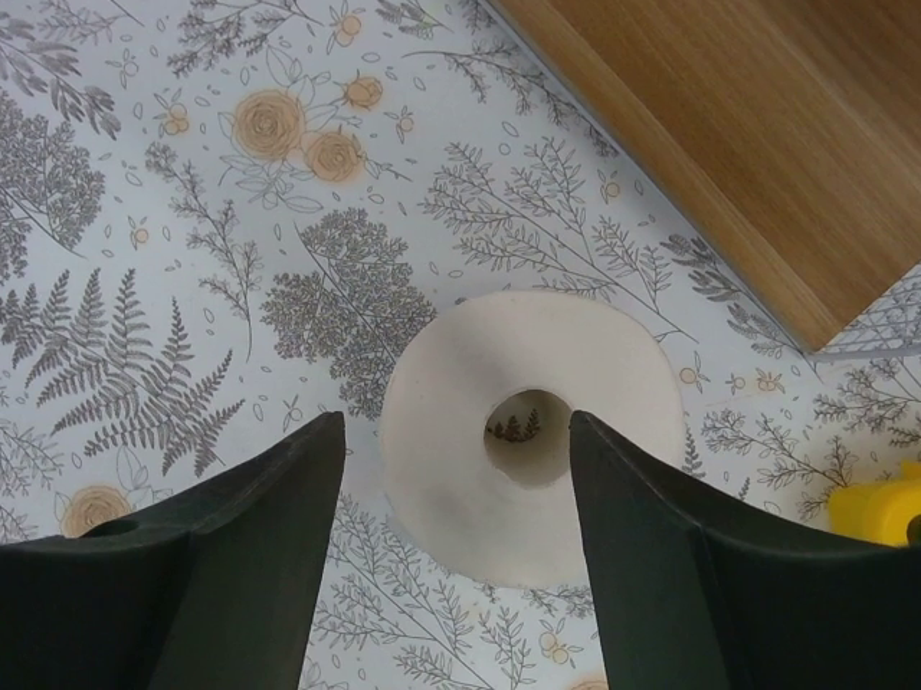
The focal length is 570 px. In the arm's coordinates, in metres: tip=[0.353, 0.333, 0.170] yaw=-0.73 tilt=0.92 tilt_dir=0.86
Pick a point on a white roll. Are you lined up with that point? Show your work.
White roll: at (478, 485)
Going straight down, the gripper lands at: (462, 412)
Error right in the picture ≈ 0.006 m
Error up in the picture ≈ -0.024 m
Picture right, in the arm's axes = (cos(yaw), sin(yaw)) = (cos(-0.73), sin(-0.73)) = (0.745, -0.667)
Picture up, in the arm's axes = (-sin(yaw), cos(yaw)) = (0.667, 0.745)
Move = error right × picture right + error up × picture up = 0.006 × (0.745, -0.667) + (-0.024) × (0.667, 0.745) = (-0.012, -0.022) m
Target = tip + move = (0.353, 0.333) + (-0.012, -0.022) = (0.341, 0.311) m
Length of the move = √((-0.012)² + (-0.022)²) = 0.025 m
Lined up (within 0.02 m)? 0.025 ≥ 0.02, so no
